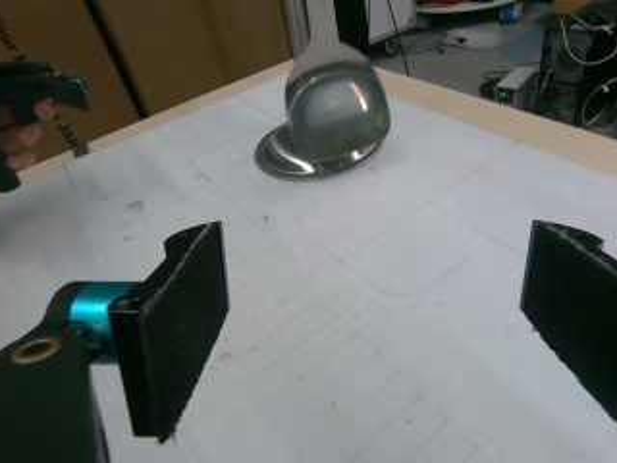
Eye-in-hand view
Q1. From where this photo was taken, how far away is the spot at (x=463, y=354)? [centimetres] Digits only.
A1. 25.2

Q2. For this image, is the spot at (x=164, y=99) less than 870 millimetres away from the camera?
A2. No.

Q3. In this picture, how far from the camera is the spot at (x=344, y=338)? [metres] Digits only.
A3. 0.277

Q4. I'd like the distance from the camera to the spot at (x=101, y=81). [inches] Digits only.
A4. 71.8

